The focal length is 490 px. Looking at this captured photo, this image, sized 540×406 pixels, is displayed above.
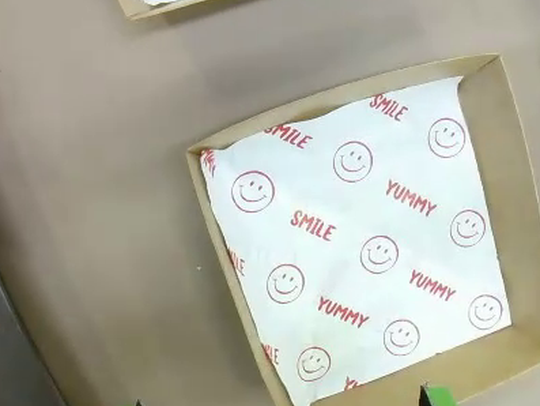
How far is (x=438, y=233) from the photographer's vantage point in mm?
221

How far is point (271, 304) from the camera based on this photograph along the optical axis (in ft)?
0.69

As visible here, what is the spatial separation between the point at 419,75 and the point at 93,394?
0.21 m

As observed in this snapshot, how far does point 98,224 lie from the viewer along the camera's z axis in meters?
0.21

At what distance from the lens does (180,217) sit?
8.37 inches

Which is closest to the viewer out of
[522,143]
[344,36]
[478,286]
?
[522,143]

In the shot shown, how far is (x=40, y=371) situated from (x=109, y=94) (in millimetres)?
137

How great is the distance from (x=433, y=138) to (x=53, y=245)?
7.05 inches

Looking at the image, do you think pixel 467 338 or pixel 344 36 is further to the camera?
pixel 467 338

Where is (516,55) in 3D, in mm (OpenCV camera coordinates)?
(117, -73, 210)

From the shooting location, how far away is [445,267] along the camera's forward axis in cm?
22.3

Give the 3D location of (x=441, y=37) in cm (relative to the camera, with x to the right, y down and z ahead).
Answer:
(7.7, -7.6, 20.7)

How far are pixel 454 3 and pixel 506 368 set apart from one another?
6.75 inches

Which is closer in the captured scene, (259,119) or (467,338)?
(259,119)

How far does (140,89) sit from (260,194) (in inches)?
2.69

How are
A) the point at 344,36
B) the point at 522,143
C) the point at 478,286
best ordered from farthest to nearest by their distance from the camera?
the point at 478,286 → the point at 344,36 → the point at 522,143

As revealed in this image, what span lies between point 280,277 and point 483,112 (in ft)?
0.38

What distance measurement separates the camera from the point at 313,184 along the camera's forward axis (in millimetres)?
211

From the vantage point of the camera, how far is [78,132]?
0.20m

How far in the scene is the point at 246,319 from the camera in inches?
7.88

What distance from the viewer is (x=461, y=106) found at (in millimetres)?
213

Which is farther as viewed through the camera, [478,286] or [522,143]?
[478,286]

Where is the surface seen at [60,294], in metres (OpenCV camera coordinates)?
(-0.099, 0.041, 0.215)
